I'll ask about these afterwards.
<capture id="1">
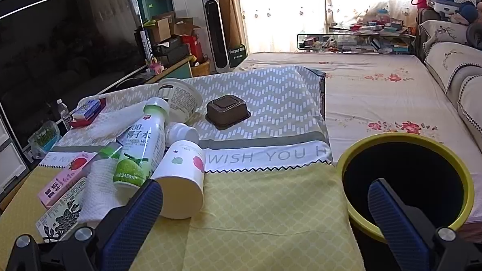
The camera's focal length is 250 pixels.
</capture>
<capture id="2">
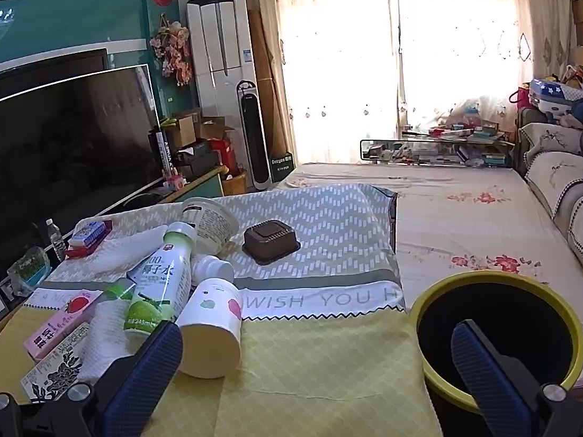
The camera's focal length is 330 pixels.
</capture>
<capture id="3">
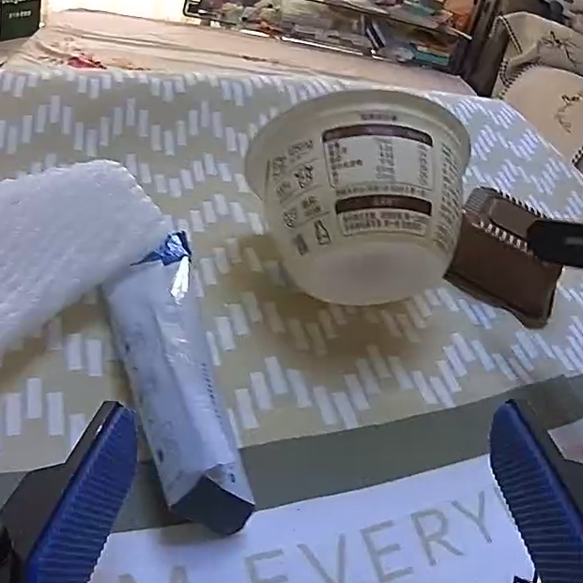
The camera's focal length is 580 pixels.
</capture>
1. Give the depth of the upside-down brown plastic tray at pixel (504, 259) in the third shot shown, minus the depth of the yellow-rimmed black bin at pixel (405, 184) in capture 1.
-0.157 metres
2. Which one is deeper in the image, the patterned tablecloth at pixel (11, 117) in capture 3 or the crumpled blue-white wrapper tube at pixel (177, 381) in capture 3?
The patterned tablecloth
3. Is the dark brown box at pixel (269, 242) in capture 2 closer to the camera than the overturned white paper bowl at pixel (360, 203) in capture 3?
No
